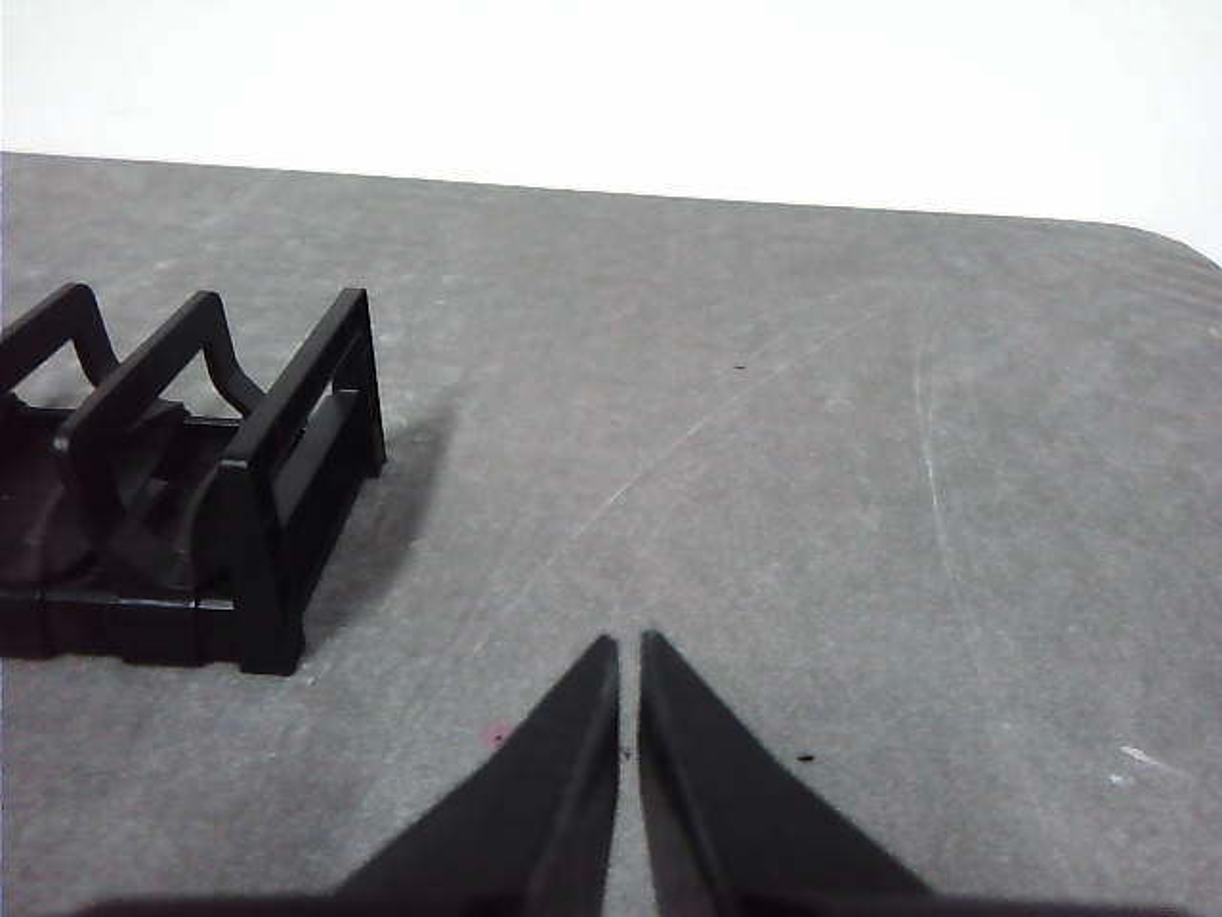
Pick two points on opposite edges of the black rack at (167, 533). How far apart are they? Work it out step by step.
Physical size ≈ 12.6 cm
Edges: (189, 664), (194, 297)
Size in the image = √((194 - 189)² + (664 - 297)²) = 367 px
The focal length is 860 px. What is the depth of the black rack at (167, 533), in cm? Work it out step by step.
Distance from the camera = focal length × physical size / size in the image = 860 × 12.6 / 367 = 29.5 cm
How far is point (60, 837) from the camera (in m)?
0.217
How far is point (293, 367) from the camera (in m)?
0.270
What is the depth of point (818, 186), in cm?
69.2
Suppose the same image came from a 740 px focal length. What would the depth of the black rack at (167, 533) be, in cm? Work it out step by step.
Distance from the camera = focal length × physical size / size in the image = 740 × 12.6 / 367 = 25.4 cm
